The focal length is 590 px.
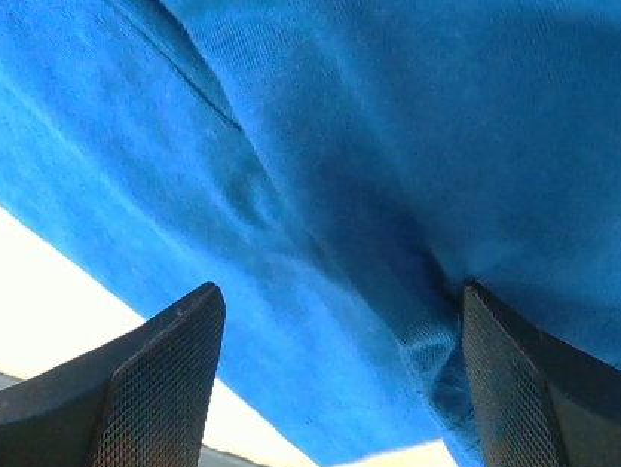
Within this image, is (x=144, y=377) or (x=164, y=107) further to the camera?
(x=164, y=107)

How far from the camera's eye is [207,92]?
0.448ft

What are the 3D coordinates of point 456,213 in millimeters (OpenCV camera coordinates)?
(33, -5, 129)

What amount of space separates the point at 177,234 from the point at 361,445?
10.8 centimetres

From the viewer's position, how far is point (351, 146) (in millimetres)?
128

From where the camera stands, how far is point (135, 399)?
9.7 centimetres

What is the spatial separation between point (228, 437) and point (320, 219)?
0.593 feet

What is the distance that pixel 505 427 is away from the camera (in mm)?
102

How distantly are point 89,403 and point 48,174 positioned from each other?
0.392 ft

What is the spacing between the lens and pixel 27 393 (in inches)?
3.40

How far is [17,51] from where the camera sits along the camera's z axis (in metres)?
0.150

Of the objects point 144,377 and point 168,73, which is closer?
point 144,377

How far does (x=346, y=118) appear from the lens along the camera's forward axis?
0.123 meters

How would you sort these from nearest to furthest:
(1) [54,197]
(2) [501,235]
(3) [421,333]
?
(2) [501,235] < (3) [421,333] < (1) [54,197]

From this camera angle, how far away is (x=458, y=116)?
4.45 inches

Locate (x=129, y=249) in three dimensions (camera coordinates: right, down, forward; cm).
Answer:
(-5.8, 0.5, 19.3)

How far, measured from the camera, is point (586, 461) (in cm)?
6.4

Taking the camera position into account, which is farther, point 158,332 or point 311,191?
point 311,191

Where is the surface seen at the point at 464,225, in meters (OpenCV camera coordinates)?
(0.035, -0.002, 0.130)

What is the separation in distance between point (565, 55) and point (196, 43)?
0.074m

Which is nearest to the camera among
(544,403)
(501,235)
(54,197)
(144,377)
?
(544,403)

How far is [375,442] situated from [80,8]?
16.7cm

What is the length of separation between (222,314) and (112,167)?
5.1cm
